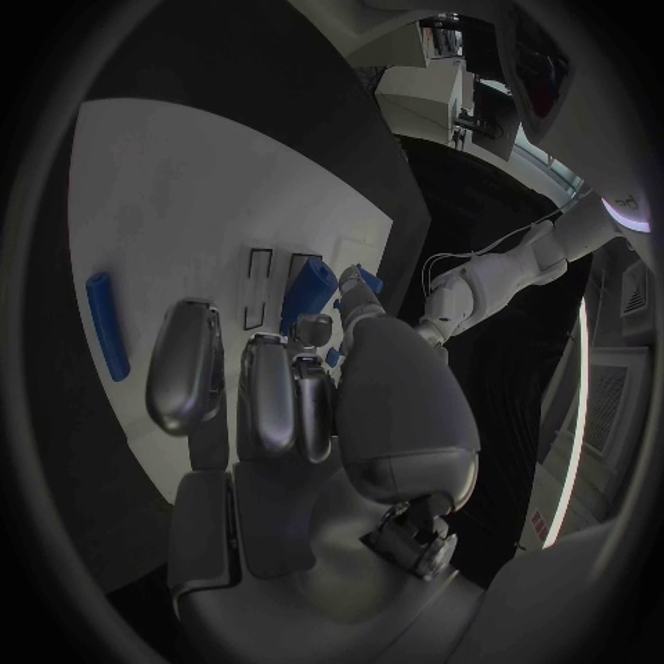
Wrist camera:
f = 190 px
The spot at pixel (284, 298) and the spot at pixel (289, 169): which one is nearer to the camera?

The spot at pixel (289, 169)

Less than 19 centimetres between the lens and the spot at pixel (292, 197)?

Yes

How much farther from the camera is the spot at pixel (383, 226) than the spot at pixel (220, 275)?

17.0 centimetres

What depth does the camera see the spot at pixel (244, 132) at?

8.8 centimetres

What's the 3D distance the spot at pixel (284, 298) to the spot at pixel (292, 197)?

7.2 centimetres

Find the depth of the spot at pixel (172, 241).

8.4 centimetres

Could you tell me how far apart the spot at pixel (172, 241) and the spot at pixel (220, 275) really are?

4.2 centimetres

